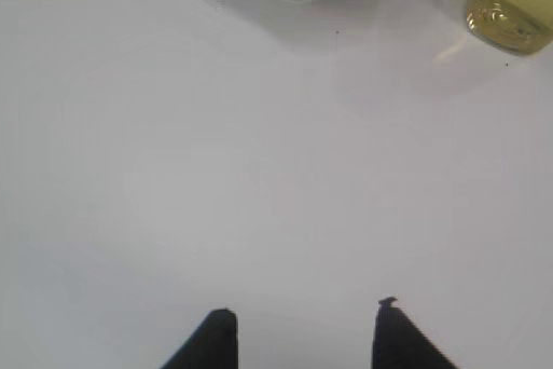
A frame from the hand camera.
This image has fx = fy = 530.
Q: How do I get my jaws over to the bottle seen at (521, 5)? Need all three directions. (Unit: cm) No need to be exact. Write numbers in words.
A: thirteen centimetres right, seven centimetres up and twenty-five centimetres forward
